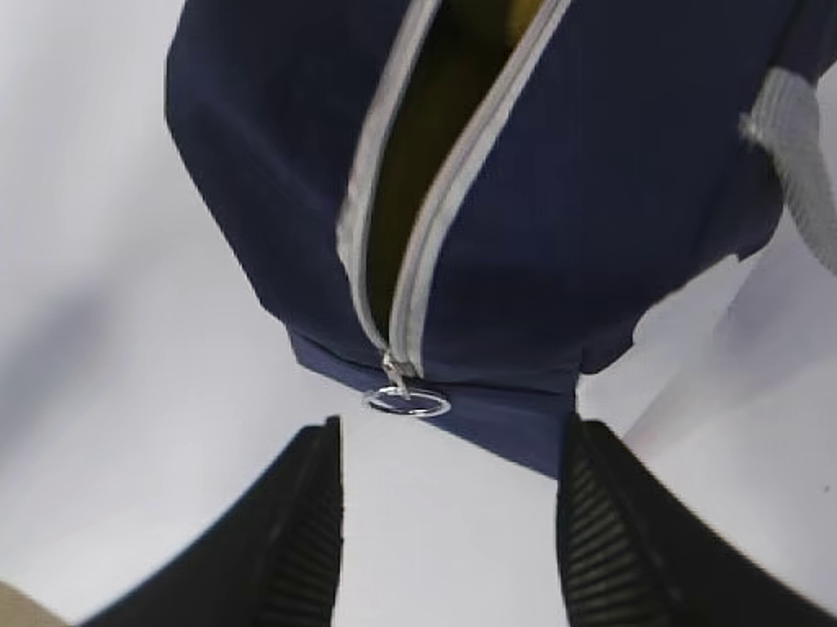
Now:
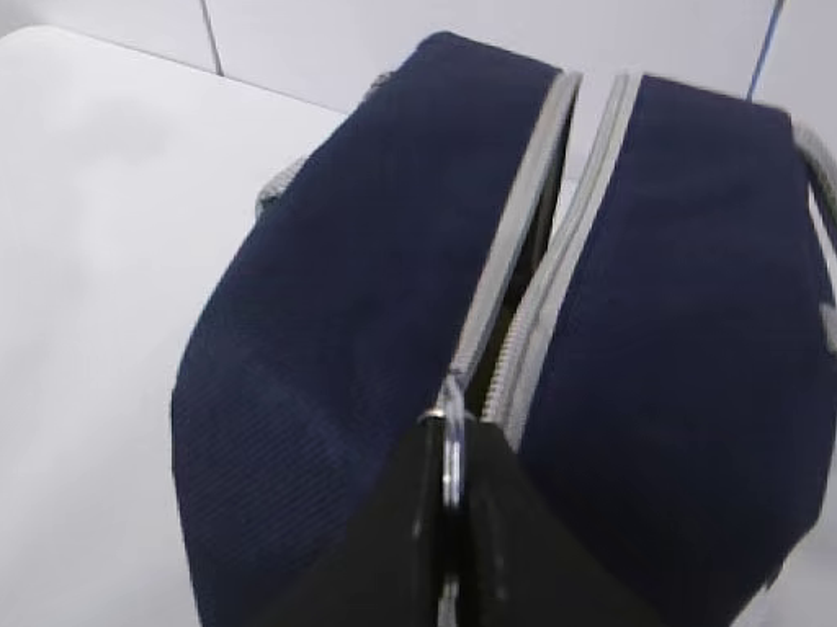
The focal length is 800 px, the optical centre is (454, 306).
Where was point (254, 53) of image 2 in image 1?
out of view
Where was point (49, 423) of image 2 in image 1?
[152, 42]
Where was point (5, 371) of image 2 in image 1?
out of view
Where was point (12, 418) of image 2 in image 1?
[116, 37]
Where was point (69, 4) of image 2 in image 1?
out of view
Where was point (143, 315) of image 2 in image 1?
out of view
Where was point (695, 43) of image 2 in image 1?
out of view
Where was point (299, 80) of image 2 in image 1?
out of view
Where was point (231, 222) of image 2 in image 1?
out of view
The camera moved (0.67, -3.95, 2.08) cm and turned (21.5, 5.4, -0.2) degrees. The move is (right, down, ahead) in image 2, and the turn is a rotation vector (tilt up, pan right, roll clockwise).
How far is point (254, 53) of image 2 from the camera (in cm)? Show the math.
Same point in image 1: out of view, so can't triangulate
Depth: about 61.4 cm
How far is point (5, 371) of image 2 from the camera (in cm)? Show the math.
Same point in image 1: out of view, so can't triangulate
Depth: about 46.3 cm
